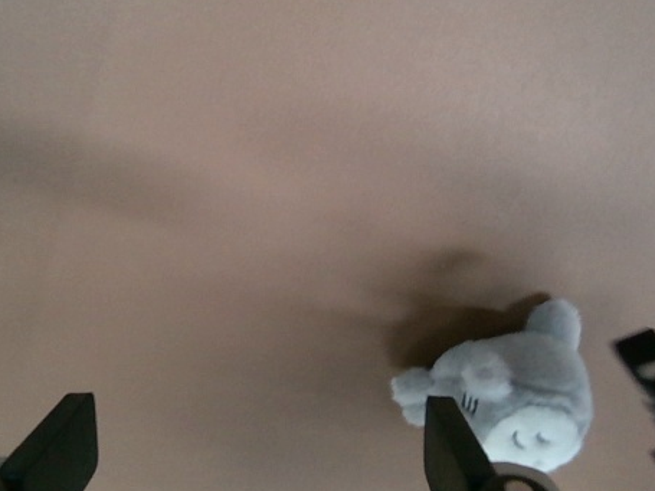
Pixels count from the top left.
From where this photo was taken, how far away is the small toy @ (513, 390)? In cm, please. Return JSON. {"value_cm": 31}
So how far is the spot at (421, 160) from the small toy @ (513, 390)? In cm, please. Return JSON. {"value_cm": 14}
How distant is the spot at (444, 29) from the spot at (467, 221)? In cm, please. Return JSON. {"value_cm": 11}
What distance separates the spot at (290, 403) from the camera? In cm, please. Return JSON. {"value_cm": 36}
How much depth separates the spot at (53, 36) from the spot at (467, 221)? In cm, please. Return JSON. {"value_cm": 7}
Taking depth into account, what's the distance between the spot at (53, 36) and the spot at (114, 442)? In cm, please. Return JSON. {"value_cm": 25}
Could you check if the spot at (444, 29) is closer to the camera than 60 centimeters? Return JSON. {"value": true}
